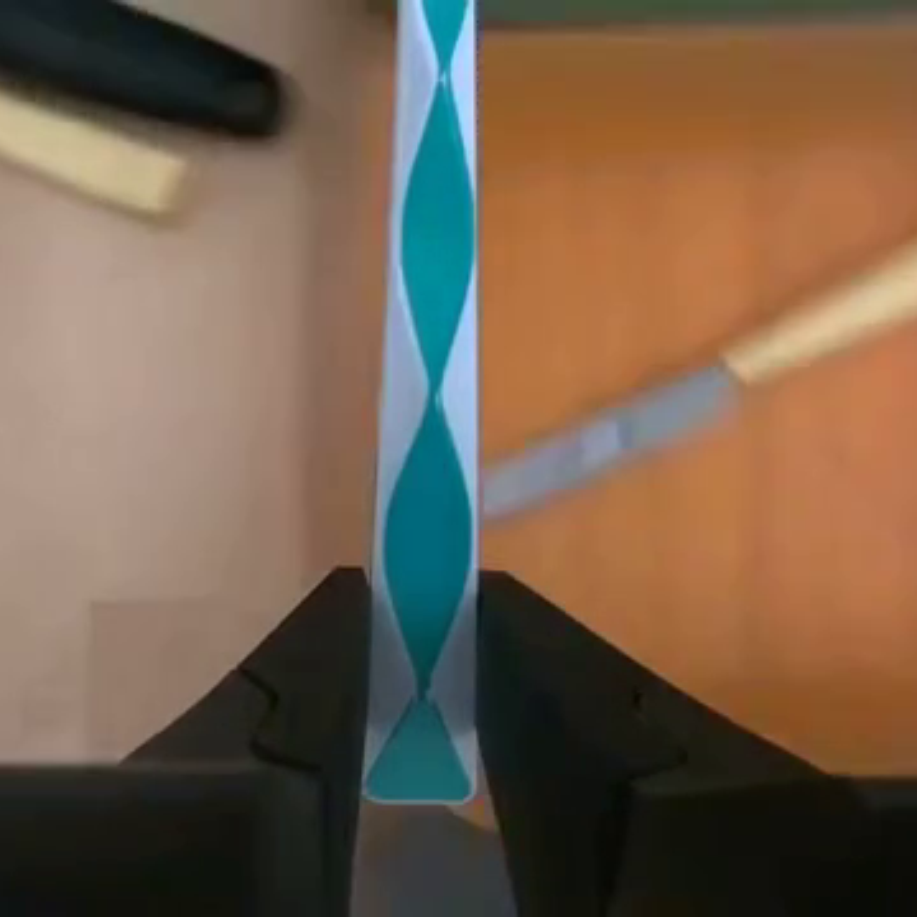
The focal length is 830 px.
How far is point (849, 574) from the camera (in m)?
0.27
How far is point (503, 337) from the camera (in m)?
0.26
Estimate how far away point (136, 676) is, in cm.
25.2
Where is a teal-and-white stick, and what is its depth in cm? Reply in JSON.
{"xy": [429, 383], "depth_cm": 9.7}
